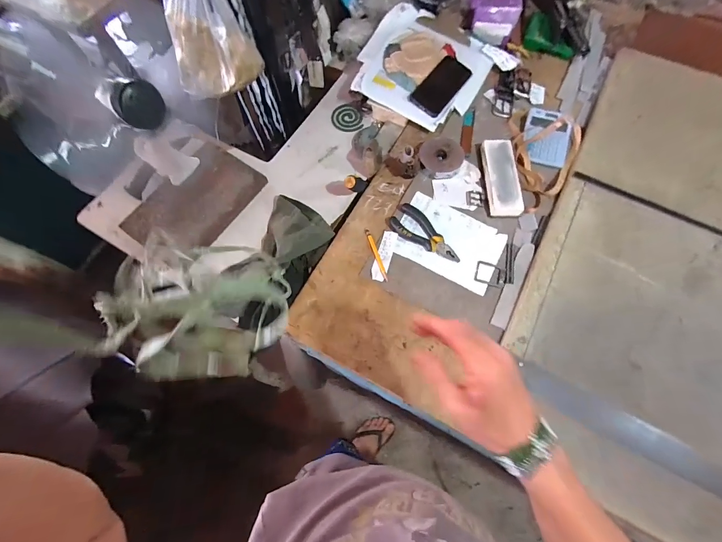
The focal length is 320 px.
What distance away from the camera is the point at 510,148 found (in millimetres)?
706

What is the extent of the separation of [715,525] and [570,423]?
0.23 m

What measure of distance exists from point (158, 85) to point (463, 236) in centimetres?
126.8

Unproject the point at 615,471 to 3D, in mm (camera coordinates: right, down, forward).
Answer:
(399, 315, 505)

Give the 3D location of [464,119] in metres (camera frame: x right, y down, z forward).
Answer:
(0.252, -0.366, 0.779)

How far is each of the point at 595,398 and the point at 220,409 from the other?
131.5 centimetres

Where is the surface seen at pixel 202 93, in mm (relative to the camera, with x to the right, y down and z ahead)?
(-355, -398, 720)

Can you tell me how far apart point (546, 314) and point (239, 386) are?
4.159ft

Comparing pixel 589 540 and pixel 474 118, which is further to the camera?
pixel 474 118

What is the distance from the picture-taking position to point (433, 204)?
2.229ft

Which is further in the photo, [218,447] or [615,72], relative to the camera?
[218,447]

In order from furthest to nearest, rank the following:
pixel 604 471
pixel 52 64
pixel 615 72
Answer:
pixel 52 64 > pixel 615 72 > pixel 604 471

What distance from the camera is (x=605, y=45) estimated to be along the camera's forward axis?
2.917ft

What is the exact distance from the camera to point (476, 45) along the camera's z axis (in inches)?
31.65

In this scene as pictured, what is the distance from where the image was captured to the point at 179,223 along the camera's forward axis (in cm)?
69.7

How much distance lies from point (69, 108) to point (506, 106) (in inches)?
59.92

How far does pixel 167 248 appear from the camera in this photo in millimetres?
677

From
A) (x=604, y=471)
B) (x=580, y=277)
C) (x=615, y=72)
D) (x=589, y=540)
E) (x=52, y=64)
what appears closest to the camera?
(x=589, y=540)

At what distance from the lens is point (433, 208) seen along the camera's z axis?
676 millimetres

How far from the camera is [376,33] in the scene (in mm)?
798

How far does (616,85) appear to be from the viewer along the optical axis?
78.3 centimetres

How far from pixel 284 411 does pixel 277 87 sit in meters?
1.31

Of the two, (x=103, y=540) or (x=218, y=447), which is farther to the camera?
(x=218, y=447)
